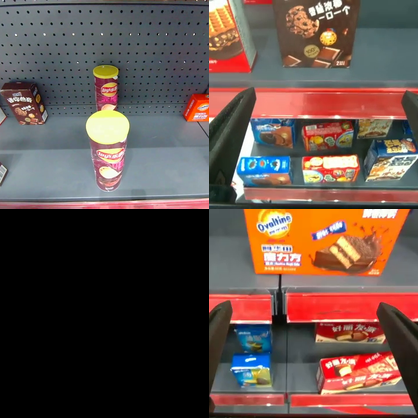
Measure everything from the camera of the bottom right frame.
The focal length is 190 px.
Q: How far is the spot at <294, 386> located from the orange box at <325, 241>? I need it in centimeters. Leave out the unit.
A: 46
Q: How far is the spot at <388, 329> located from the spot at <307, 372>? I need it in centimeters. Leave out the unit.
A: 52
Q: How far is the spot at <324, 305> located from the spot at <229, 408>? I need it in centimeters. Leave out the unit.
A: 50
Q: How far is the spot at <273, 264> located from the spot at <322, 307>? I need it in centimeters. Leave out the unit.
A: 9
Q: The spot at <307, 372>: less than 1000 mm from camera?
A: yes
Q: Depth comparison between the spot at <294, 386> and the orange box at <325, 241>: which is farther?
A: spot at <294, 386>
